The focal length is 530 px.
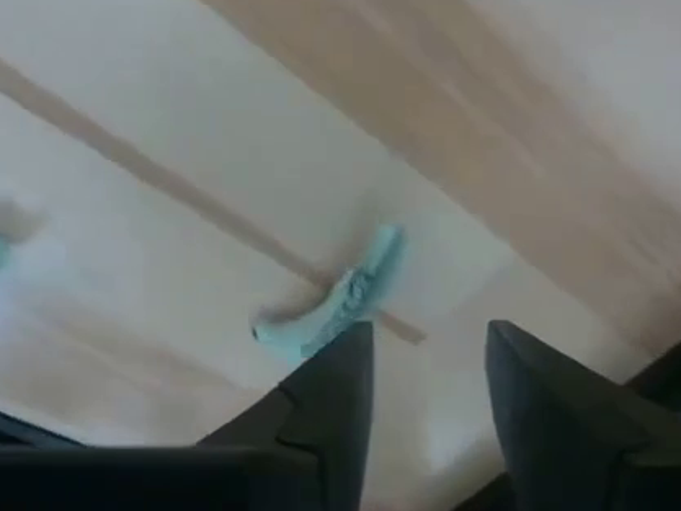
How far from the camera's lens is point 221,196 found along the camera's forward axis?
138mm

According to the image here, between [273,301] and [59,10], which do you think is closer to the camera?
[59,10]

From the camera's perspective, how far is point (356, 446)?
8.2 centimetres

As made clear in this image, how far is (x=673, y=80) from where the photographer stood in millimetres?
124

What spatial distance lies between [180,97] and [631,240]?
0.421 ft

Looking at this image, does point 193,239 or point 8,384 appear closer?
point 193,239

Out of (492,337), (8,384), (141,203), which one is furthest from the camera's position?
(8,384)

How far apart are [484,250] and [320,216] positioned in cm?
4.8

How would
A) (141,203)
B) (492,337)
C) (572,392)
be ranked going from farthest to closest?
(141,203), (492,337), (572,392)

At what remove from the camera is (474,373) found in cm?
17.6

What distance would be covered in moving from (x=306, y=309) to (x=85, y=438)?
9.1 cm

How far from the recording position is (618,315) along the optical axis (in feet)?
0.541

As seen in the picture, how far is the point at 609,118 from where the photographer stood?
0.424 ft

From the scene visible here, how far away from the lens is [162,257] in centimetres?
14.8

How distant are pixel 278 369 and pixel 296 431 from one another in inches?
4.35

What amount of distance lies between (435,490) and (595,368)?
82 mm

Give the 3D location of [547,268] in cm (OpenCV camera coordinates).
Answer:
(6.2, 0.4, 15.4)

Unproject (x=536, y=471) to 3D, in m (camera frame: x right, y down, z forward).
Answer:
(0.030, 0.033, 0.079)

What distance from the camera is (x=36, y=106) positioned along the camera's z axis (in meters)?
0.125

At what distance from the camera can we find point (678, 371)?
16.9 centimetres

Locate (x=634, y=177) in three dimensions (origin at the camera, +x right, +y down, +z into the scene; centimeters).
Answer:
(8.0, -2.1, 13.8)

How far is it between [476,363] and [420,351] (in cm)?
2.0

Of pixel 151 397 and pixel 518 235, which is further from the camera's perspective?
pixel 151 397
